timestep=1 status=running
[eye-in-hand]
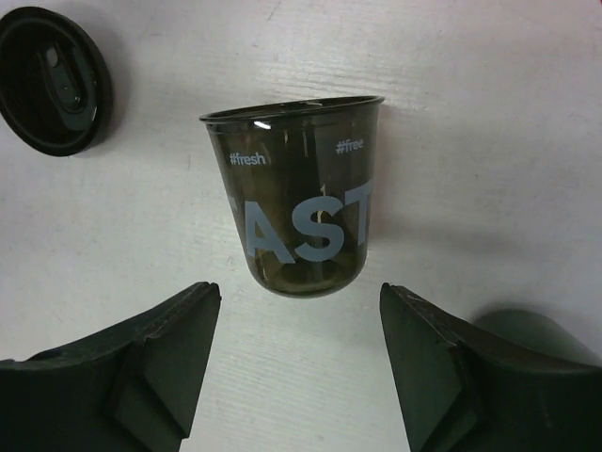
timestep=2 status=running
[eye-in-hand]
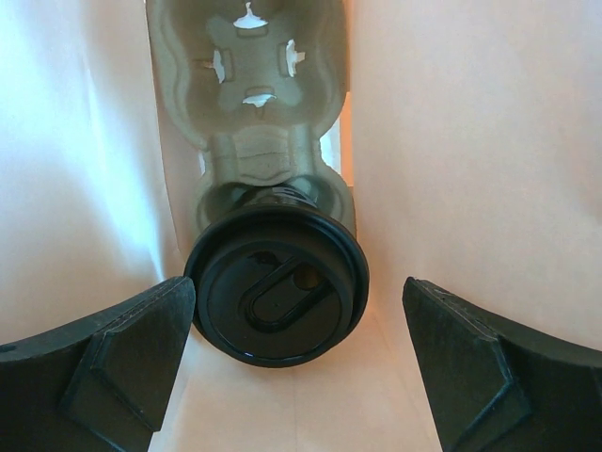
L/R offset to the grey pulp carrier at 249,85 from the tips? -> left 2.3 cm
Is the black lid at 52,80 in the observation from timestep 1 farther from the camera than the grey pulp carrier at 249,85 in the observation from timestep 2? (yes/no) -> yes
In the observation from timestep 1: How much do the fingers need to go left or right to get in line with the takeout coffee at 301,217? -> right 0.4 cm
